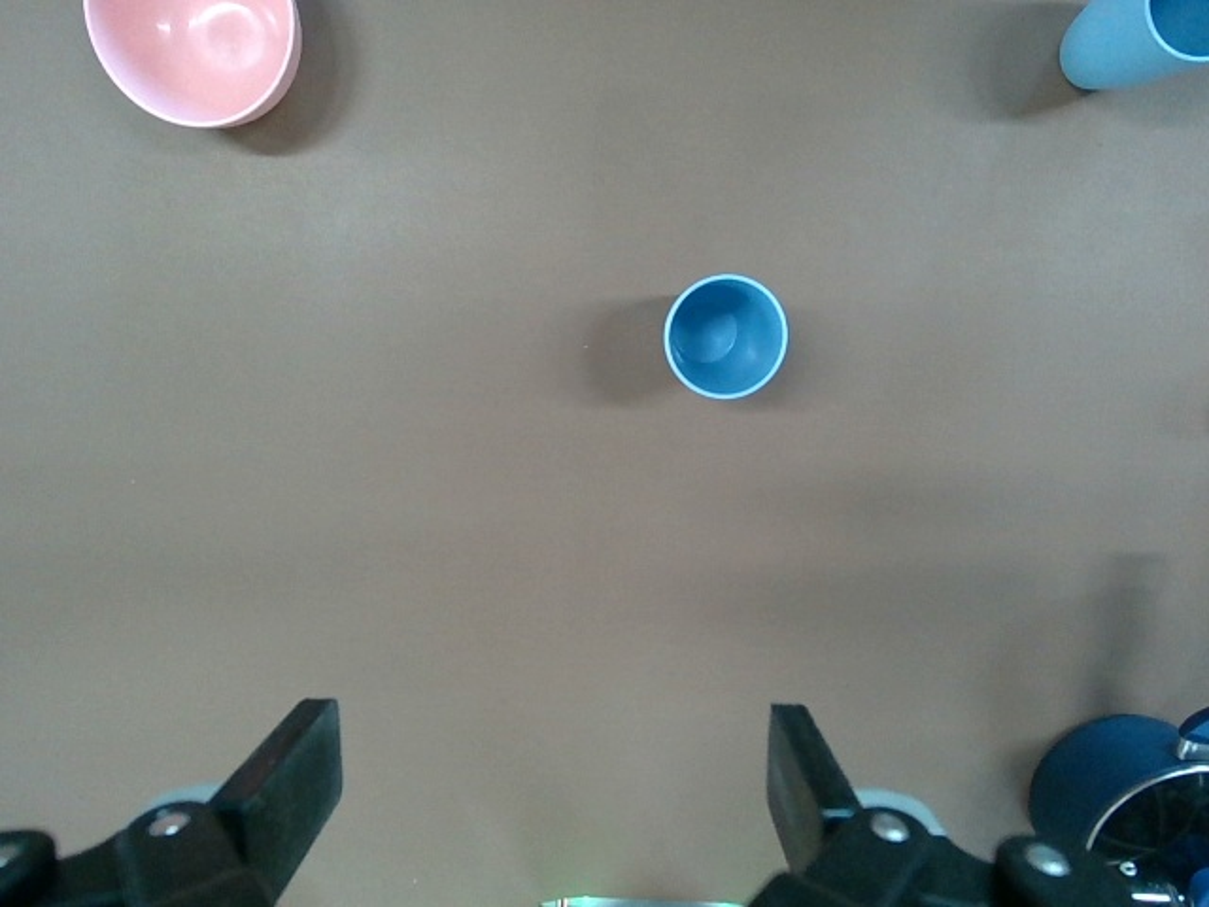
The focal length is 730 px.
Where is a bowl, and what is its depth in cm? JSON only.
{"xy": [208, 65], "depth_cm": 51.6}
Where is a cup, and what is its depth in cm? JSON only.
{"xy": [724, 329], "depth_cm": 55.9}
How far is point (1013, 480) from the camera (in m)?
0.592
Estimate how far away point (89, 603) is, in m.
0.618
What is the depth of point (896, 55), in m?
0.524
